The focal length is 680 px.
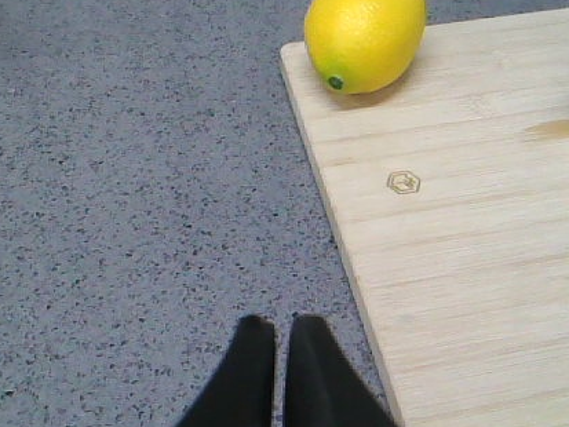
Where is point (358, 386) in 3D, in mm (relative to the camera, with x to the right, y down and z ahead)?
(10, 22, 89)

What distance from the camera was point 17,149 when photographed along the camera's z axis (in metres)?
0.396

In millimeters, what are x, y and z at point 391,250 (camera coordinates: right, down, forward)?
(50, 17, 316)

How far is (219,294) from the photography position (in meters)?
0.324

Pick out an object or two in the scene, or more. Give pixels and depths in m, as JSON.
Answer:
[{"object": "gray counter", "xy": [48, 145], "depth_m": 0.398}]

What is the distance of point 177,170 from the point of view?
0.382 meters

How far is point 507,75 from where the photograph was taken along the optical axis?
40.7 centimetres

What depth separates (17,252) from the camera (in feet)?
1.127

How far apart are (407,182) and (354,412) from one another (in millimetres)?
273

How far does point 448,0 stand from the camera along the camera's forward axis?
1.646 ft

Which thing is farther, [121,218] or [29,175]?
[29,175]

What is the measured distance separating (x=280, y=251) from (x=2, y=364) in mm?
135

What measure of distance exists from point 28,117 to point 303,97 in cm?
17.0

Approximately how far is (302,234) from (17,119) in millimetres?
197

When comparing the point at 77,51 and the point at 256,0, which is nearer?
the point at 77,51

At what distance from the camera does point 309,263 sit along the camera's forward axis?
33.6 centimetres

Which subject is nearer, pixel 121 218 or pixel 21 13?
pixel 121 218

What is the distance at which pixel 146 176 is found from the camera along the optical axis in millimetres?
378
